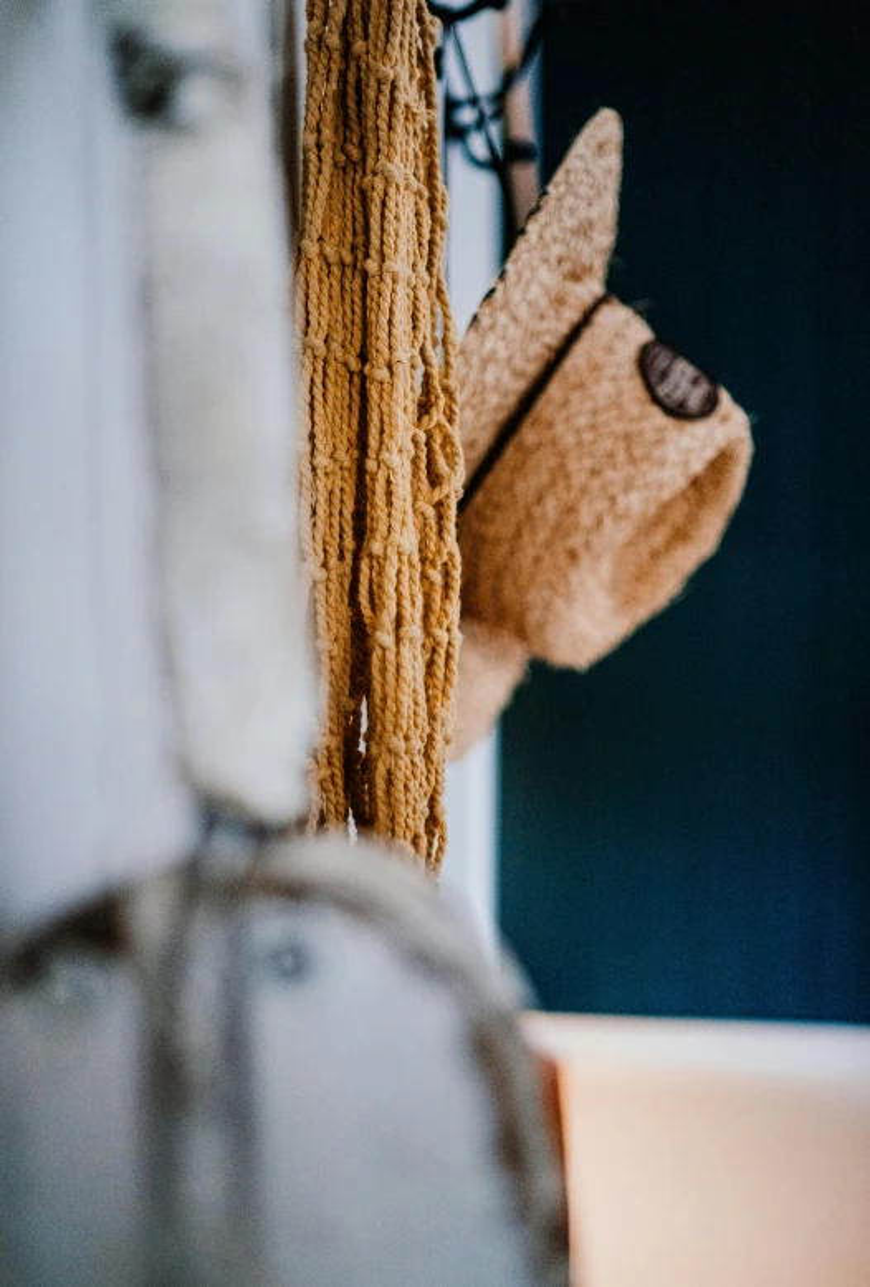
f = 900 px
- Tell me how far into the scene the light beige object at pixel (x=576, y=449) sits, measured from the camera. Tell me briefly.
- Somewhere near 43.4 cm.
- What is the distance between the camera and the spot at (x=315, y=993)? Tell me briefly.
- Looks like 21.1 cm.
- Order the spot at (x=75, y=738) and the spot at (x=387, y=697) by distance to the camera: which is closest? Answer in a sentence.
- The spot at (x=75, y=738) is the nearer one.
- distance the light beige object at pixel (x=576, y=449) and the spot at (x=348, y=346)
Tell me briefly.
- Around 16.4 cm.
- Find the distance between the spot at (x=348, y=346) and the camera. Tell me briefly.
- Somewhere near 30.2 cm.
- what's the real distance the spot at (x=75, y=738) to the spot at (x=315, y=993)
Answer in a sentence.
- They're about 8.8 cm apart.
